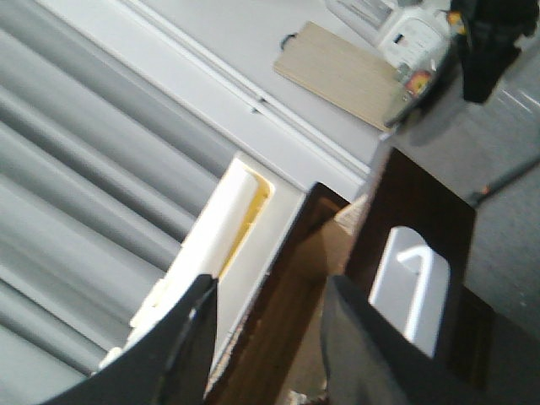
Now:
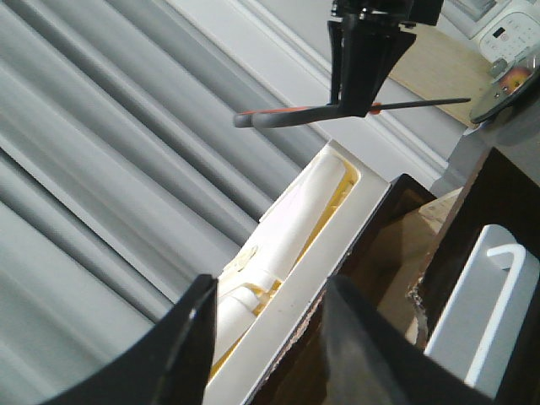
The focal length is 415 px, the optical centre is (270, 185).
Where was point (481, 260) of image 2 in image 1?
[393, 265]
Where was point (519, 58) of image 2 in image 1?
[419, 62]
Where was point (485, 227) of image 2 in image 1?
[393, 229]
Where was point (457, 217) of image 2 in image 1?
[366, 222]
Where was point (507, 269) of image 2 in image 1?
[418, 273]
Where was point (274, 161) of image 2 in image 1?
[199, 180]
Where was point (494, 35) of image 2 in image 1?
[395, 41]
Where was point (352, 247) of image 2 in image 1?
[271, 265]
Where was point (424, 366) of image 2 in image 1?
on the gripper
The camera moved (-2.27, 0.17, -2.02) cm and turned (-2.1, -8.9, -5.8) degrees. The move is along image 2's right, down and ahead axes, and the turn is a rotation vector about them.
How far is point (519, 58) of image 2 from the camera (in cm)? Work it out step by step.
Match in image 1: (419, 62)
Lens distortion: small
Corrected for the turn = (419, 62) rotated by (2.1, 8.9, 5.8) degrees = (513, 56)
Disparity in x = 513 − 519 = -6 px, too small to triangulate
Estimated depth ≈ 108.0 cm
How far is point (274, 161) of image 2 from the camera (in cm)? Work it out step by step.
Match in image 1: (199, 180)
Lens distortion: small
Corrected for the turn = (199, 180) rotated by (2.1, 8.9, 5.8) degrees = (266, 161)
Disparity in x = 266 − 274 = -8 px, too small to triangulate
Estimated depth ≈ 107.7 cm
